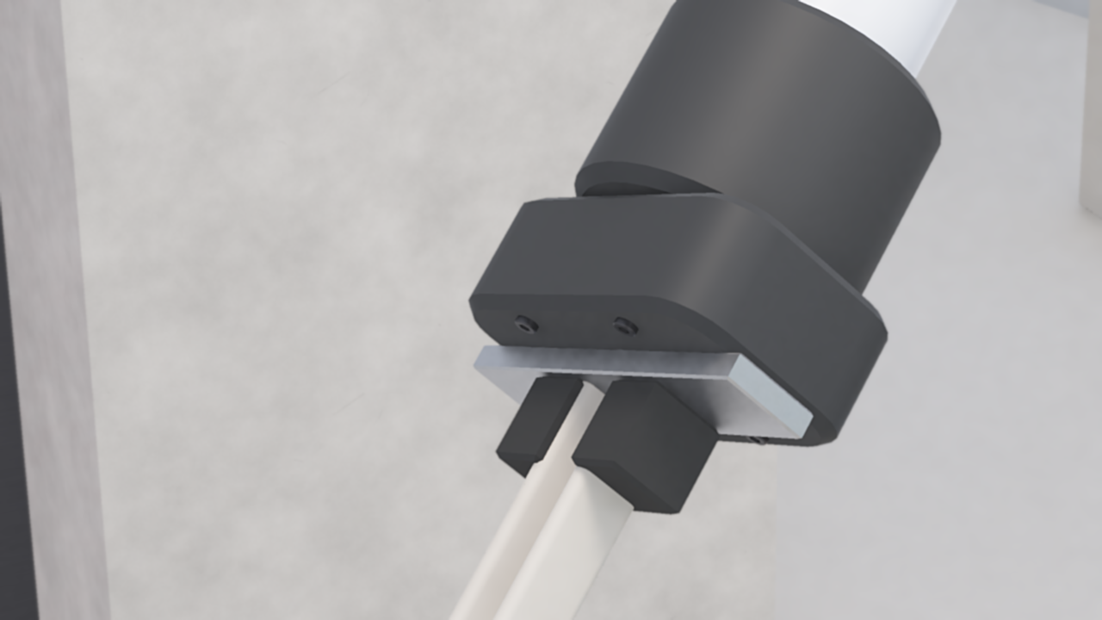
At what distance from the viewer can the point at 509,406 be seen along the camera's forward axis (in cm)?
217.8

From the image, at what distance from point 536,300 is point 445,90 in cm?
138.5

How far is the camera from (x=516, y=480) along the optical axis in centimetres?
220.3

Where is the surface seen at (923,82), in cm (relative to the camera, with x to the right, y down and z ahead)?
(43.1, -26.4, 400.7)

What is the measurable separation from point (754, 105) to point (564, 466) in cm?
8.1

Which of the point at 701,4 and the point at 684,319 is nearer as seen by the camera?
the point at 684,319

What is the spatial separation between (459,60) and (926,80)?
2.010m

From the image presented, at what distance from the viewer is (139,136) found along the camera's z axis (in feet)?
6.561

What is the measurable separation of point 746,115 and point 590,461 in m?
0.075

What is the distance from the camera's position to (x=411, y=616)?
221.2 cm

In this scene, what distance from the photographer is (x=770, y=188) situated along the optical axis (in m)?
0.679

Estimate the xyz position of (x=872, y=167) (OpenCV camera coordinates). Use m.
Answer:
(0.064, -0.028, 0.691)

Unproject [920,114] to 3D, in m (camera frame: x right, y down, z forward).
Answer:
(0.075, -0.039, 0.699)

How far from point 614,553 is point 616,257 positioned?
1589 mm

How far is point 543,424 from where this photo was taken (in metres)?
0.694

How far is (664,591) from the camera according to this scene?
2287 mm

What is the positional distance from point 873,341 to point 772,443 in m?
0.031

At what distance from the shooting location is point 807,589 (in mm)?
2970

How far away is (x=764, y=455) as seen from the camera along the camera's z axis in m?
2.276
